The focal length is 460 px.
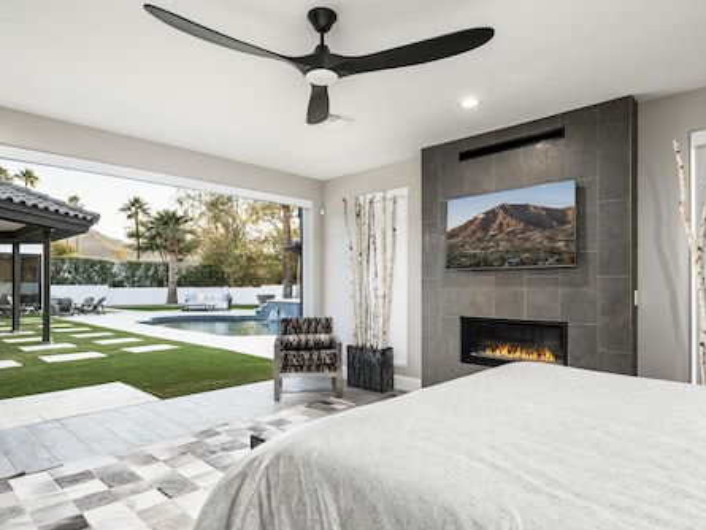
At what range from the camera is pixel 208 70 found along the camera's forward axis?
3.22 meters

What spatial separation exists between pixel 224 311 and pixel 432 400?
14.7 metres

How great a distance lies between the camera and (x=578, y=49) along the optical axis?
117 inches

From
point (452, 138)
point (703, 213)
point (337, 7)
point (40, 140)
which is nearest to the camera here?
point (337, 7)

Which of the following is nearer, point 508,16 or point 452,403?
point 452,403

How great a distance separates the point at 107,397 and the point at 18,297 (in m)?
6.93

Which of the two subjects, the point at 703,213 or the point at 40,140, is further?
the point at 40,140

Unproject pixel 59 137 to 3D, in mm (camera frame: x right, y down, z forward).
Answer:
(-2570, -1110, 4121)

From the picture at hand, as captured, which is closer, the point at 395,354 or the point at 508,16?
the point at 508,16

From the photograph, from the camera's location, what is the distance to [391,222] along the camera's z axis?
5.61 m

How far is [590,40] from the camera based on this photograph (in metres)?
2.85

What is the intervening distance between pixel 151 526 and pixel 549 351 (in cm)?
335

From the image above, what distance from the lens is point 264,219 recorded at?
17.1m

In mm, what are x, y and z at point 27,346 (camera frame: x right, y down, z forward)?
(-5615, 1426, 7959)

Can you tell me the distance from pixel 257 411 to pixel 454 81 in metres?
3.25

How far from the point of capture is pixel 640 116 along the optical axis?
3785 mm

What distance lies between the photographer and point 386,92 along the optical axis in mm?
3602

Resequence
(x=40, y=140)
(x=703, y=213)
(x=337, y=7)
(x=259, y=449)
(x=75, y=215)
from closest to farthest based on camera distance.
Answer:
(x=259, y=449)
(x=337, y=7)
(x=703, y=213)
(x=40, y=140)
(x=75, y=215)

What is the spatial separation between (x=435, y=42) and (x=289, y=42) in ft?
3.45

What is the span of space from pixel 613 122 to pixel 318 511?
3801 mm

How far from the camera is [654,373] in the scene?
142 inches

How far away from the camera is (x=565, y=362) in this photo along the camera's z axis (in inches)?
152

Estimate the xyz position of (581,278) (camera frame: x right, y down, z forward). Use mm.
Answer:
(1911, 120, 3849)
